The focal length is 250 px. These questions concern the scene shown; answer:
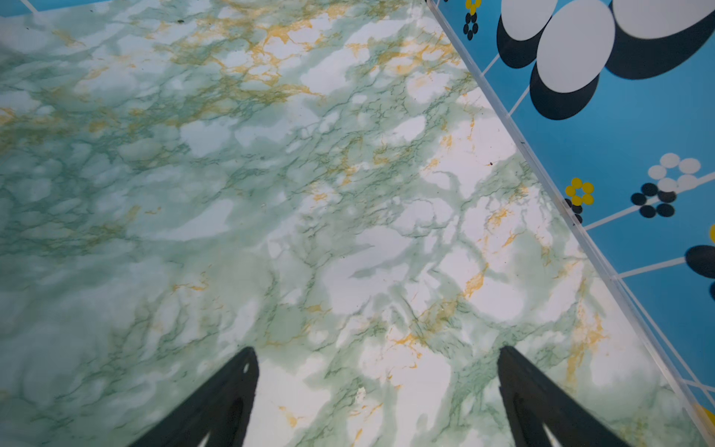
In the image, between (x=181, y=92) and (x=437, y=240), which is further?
(x=181, y=92)

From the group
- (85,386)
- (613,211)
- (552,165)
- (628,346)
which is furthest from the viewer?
(552,165)

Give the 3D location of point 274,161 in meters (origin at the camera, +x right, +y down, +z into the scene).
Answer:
(-0.097, -0.054, 0.250)

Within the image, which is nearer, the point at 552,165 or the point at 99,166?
the point at 99,166

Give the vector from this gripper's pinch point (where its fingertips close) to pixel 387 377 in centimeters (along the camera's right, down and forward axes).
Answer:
(1.2, 6.6, 10.1)

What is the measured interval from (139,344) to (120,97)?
0.232 m

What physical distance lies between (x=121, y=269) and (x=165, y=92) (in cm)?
17.5

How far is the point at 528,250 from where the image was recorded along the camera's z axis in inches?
9.65

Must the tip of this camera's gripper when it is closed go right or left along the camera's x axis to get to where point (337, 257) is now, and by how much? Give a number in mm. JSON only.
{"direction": "left", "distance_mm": 30}

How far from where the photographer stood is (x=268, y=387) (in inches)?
7.34

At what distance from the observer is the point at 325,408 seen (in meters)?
0.185

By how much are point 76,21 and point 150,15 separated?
0.246 feet

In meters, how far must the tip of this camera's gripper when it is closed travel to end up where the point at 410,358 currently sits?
0.124

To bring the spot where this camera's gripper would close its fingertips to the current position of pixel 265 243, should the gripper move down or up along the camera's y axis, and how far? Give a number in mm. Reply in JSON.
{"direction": "up", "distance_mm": 31}

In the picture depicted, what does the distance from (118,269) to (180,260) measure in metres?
0.046

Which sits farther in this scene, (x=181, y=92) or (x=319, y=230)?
(x=181, y=92)

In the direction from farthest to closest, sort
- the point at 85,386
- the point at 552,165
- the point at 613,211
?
the point at 552,165, the point at 613,211, the point at 85,386

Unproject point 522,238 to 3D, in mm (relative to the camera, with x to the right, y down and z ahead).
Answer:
(150, 18, 249)

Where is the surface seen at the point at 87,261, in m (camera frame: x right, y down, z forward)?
(-0.231, 0.033, 0.203)

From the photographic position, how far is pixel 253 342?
0.641 feet

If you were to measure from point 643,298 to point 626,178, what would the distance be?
115mm

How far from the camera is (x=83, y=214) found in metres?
0.215

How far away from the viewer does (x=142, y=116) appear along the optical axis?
0.252m

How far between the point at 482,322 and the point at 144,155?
1.127ft

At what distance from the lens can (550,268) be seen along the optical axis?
0.241 metres

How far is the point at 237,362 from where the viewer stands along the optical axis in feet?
0.272

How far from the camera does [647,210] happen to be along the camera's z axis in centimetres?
23.4
